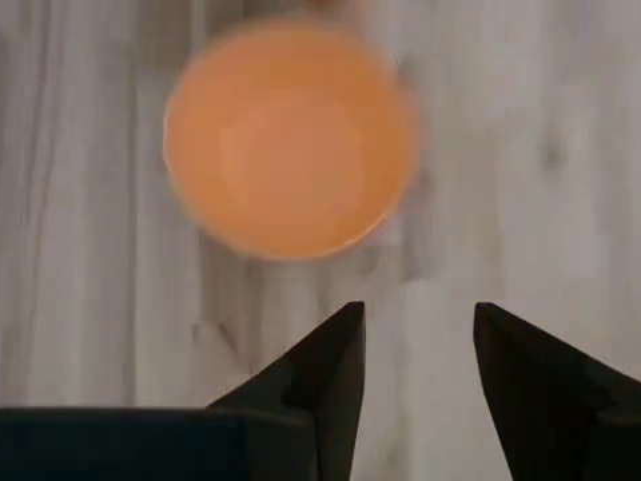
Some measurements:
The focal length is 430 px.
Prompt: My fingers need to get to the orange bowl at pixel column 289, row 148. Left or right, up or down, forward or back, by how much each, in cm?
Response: left 8.8cm / up 0.2cm / forward 27.7cm

